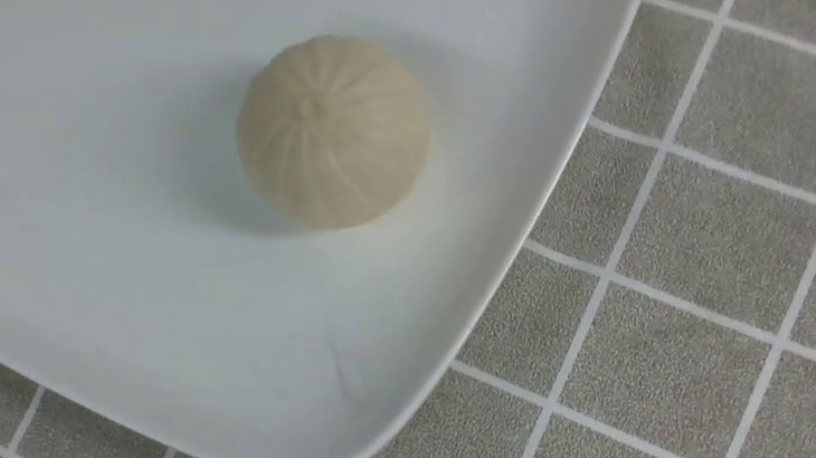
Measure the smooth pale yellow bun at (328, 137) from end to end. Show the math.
Real size ≈ 5.1 cm
Edge pixels: (267, 199), (402, 64)
Size in the image = √((402 - 267)² + (199 - 64)²) = 191 px
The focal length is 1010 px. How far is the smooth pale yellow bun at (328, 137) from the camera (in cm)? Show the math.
Depth = focal length · real size / size in the image = 1010 · 5.1 / 191 = 27.0 cm
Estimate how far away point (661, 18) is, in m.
0.292
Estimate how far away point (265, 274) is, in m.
0.300
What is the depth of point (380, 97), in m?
0.266
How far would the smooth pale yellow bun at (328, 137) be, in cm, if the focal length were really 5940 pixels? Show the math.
Depth = focal length · real size / size in the image = 5940 · 5.1 / 191 = 158.6 cm
